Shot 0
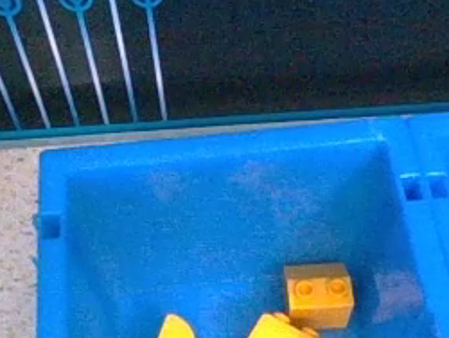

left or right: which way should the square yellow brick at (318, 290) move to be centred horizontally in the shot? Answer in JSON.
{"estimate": "left"}
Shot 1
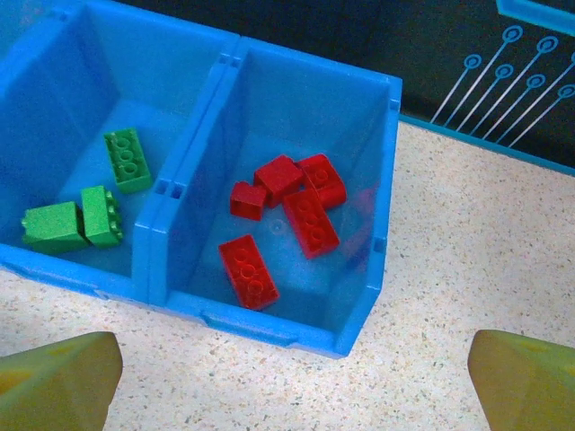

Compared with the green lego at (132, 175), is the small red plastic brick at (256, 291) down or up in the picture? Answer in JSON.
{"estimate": "down"}
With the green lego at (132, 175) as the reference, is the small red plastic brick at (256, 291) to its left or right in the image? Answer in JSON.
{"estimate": "right"}
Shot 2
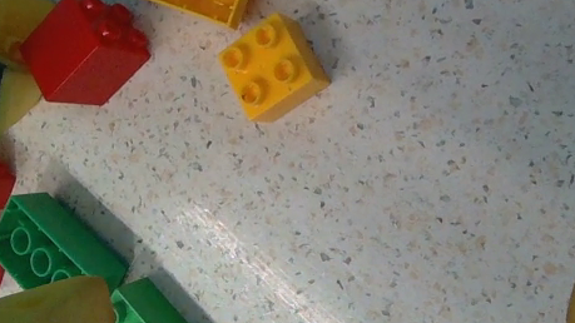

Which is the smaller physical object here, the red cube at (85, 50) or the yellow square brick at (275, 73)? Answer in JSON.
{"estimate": "yellow square brick"}
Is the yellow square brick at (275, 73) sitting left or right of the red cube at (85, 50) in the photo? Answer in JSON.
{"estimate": "right"}
